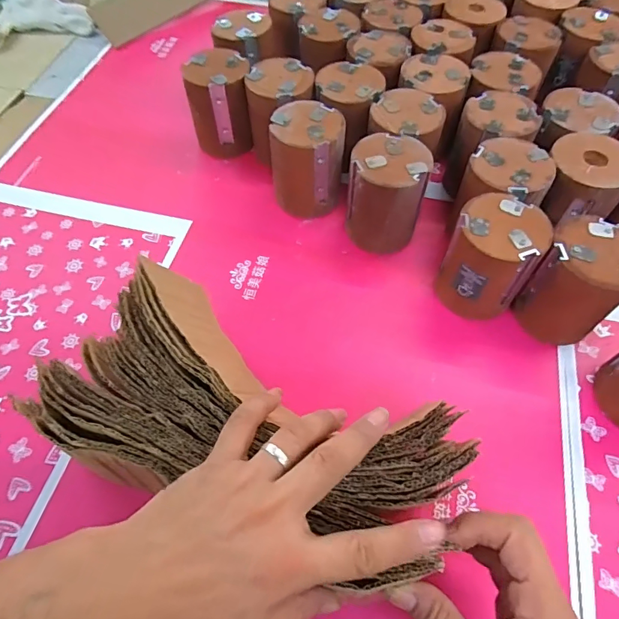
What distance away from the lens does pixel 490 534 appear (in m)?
0.253

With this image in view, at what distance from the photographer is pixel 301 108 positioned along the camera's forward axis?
18.38 inches

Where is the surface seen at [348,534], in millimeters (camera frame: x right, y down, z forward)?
(20, 117, 225)

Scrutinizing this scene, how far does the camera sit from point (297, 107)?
1.529ft

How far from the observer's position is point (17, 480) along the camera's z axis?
0.365 metres

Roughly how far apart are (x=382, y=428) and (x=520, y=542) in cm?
9.5

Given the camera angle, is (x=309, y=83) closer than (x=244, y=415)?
No

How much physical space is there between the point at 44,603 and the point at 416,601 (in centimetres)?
19.0

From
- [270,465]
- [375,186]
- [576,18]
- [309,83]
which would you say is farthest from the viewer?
[576,18]

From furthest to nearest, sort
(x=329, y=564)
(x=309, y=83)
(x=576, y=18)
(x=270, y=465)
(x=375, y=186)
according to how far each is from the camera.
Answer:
1. (x=576, y=18)
2. (x=309, y=83)
3. (x=375, y=186)
4. (x=270, y=465)
5. (x=329, y=564)

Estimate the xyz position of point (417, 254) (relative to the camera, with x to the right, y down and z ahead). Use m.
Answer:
(0.121, -0.061, 0.486)

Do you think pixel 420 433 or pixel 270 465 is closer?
pixel 270 465

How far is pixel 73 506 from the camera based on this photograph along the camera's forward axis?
372 millimetres

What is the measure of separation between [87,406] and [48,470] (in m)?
0.128

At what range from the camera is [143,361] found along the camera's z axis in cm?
30.2

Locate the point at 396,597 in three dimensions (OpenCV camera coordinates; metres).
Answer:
(0.050, 0.166, 0.251)

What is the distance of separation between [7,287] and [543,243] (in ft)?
1.738

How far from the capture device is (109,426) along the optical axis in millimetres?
281

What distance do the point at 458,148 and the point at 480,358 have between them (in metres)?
0.237

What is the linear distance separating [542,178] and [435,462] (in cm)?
29.2

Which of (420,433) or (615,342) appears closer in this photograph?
(420,433)

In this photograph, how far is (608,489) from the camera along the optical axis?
1.177ft

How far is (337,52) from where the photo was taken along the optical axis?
0.526m
